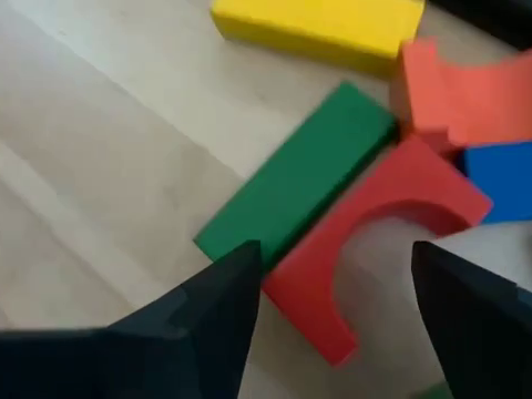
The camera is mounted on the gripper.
Measuring the gap starting at the orange arch @ column 515, row 82 and ending at the gripper, which direction would the ruler point, from the camera's view, right or left?
=> Left.
If the photo is revealed on screen with an upward wipe, which of the yellow bar @ column 316, row 23 or the red arch @ column 325, row 236 shows up first?
=> The red arch.
Cutting away the image from the bottom up, is the yellow bar @ column 316, row 23 gone before the green bar @ column 299, row 188?
=> No.
To get farther from the orange arch @ column 515, row 82, which way should the gripper slide sideways in the camera's view, right or left?
=> Left.
If the photo were read like a map with north at the top, which of the red arch @ column 325, row 236 or the orange arch @ column 515, row 82 would be further north?
=> The orange arch.
A curtain is lowered over the photo from its top edge. Which of the orange arch @ column 515, row 82 or the green bar @ column 299, row 188 gets covered first?
=> The orange arch.
